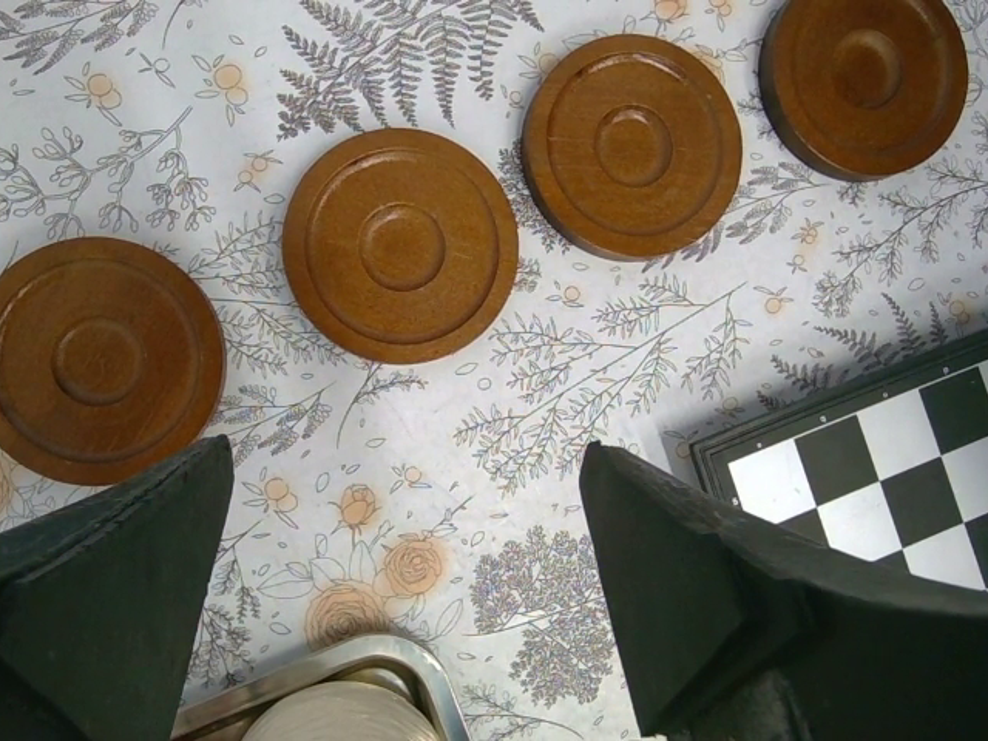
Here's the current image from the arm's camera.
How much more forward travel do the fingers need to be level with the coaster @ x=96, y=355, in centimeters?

approx. 11.4 cm

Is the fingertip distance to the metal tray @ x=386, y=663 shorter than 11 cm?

no

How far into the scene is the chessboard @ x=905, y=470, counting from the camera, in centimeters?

approx. 32.4 cm

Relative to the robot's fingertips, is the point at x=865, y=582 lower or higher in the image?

lower

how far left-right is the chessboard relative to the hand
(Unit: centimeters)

right: 24.4 cm

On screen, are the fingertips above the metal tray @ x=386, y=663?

yes

